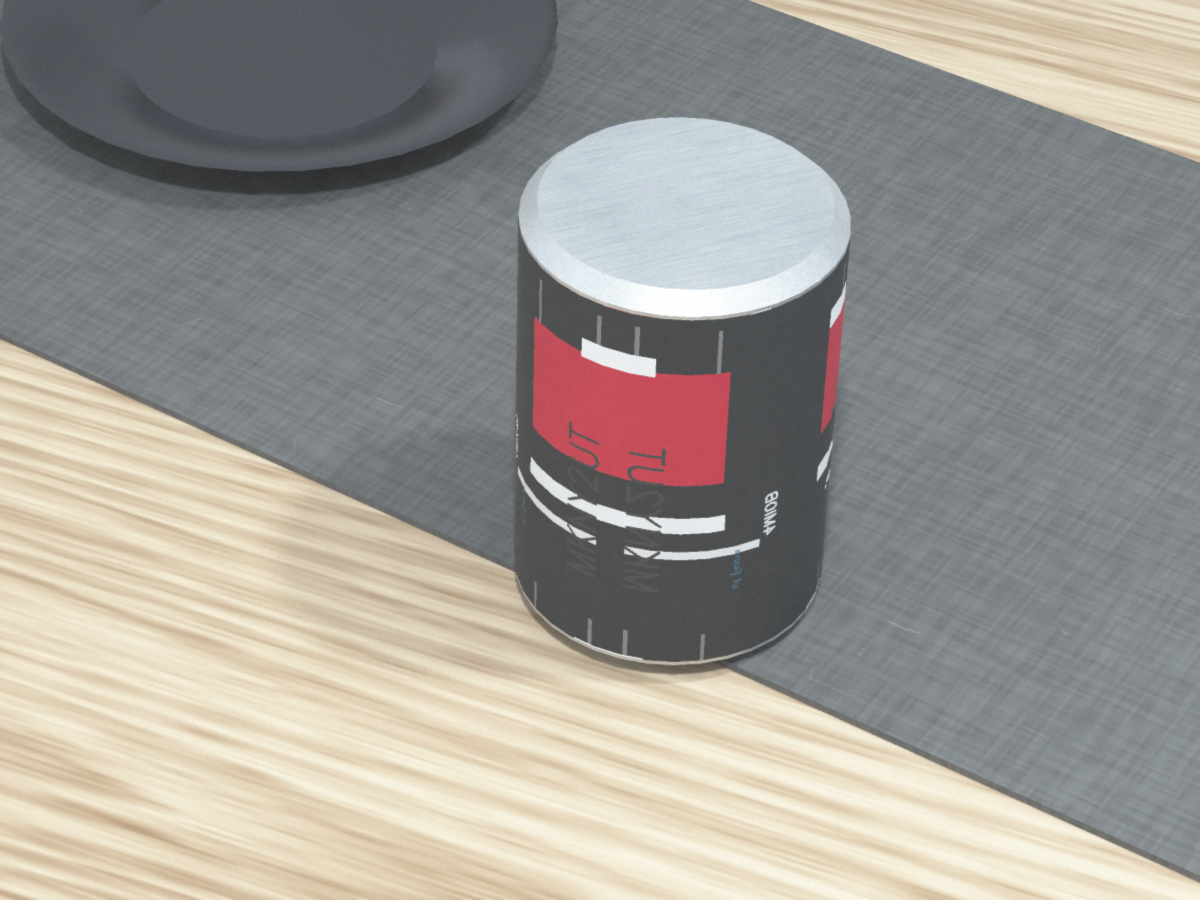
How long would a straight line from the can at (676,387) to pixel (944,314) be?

about 7.2 in

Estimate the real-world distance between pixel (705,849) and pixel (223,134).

about 11.6 in

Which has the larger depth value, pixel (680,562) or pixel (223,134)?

pixel (223,134)

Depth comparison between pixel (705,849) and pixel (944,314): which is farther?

pixel (944,314)

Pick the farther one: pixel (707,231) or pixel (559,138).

pixel (559,138)

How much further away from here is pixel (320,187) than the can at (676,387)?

about 8.0 in

